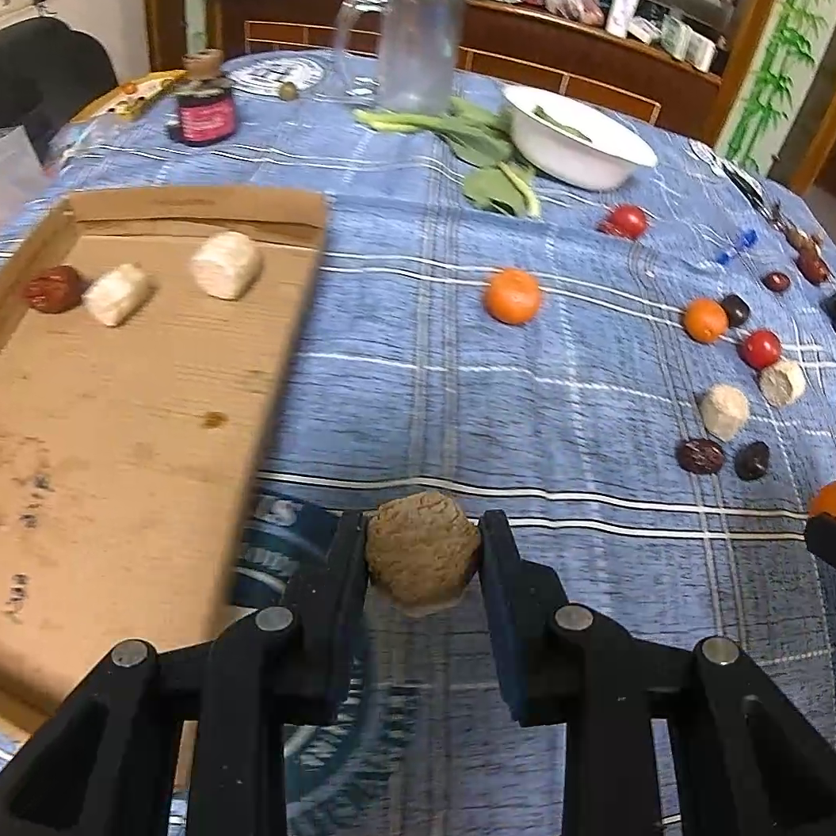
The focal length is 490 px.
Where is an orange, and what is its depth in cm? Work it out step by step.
Location: (512, 298)
Endpoints: (487, 285), (538, 307)
Size in the image = sqrt((538 - 487)^2 + (307 - 285)^2) = 56 px
Physical size ≈ 3.1 cm
Depth = focal length * physical size / size in the image = 490 * 3.1 / 56 = 27.1 cm
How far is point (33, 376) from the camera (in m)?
0.208
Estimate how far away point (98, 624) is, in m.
0.148
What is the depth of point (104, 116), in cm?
72.5
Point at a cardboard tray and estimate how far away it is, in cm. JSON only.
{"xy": [107, 452], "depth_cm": 19.2}
